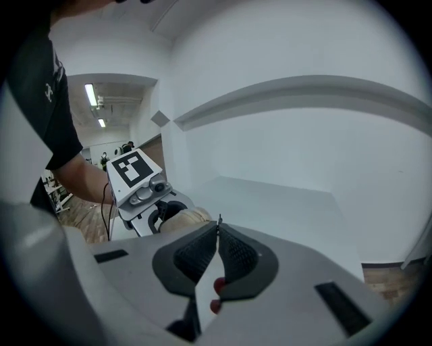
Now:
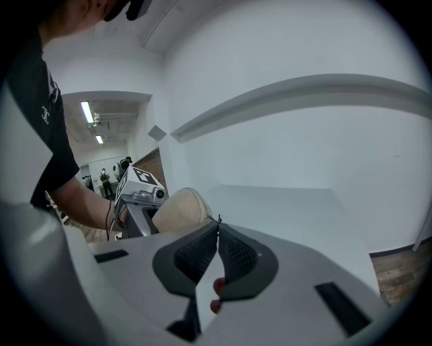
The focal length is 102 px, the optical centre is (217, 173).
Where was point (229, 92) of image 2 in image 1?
[238, 82]
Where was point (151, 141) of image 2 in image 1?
[154, 127]
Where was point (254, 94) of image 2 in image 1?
[264, 86]
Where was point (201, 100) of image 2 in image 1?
[208, 88]
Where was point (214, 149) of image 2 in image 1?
[217, 139]
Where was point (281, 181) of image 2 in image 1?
[281, 179]
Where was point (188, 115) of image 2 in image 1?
[193, 102]
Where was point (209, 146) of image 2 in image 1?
[212, 136]
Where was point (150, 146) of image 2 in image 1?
[153, 132]
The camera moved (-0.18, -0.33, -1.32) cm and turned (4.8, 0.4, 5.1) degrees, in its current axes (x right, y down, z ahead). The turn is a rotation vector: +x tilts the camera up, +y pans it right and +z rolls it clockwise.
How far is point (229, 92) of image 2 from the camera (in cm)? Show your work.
Match in image 1: (238, 82)
Lens distortion: too large to triangulate
Depth by eye ≈ 65.9 cm
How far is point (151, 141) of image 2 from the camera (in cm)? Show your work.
Match in image 1: (154, 127)
Lens distortion: too large to triangulate
Depth by eye ≈ 189.0 cm
